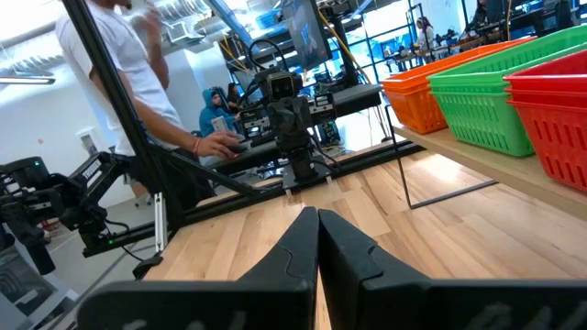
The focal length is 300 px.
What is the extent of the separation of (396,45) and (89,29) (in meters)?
4.14

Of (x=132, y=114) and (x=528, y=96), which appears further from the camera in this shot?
(x=132, y=114)

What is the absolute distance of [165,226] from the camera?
73.4cm

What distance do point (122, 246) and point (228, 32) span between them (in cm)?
469.5

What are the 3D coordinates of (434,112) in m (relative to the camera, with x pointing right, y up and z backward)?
(0.172, 0.066, -0.355)

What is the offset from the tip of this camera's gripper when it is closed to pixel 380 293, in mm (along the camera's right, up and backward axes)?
(5, -4, 57)

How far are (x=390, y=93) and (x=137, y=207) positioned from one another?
508.5 centimetres

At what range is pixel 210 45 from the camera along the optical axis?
4.88 meters

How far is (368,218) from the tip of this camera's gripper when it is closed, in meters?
0.43

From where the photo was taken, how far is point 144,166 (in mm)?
737

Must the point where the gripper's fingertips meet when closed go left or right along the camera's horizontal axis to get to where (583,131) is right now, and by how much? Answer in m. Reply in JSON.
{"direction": "right", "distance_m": 0.136}

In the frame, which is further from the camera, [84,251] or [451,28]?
[451,28]

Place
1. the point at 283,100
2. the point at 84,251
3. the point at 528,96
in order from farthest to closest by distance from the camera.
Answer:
the point at 84,251 > the point at 283,100 > the point at 528,96

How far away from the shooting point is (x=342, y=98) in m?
1.20

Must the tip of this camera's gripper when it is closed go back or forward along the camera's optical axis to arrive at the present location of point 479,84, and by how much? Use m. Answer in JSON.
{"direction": "forward", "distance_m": 0.119}

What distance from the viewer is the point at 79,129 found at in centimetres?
480.7

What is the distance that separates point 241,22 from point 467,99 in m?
4.93

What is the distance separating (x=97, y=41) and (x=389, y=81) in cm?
62.1

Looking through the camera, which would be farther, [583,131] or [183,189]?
[183,189]

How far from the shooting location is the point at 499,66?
11.90 inches

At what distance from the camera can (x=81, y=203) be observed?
76.8 cm

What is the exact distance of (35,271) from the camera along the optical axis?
1369 mm

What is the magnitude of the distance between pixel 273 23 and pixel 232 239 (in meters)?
4.73

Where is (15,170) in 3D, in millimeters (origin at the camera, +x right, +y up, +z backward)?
(-665, -6, -712)

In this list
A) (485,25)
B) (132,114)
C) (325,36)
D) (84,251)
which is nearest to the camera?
(132,114)

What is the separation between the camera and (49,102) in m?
4.61

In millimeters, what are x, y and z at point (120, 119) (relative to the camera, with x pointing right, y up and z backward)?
(-398, 112, -692)
